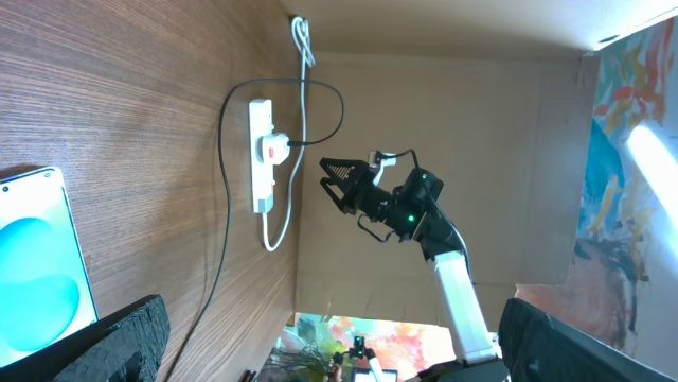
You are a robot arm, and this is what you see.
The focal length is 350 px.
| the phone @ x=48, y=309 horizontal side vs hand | Left. |
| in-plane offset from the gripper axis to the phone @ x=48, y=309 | Left by 198 millimeters, down by 101 millimeters. |
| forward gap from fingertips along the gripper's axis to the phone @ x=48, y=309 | 102 millimeters. |
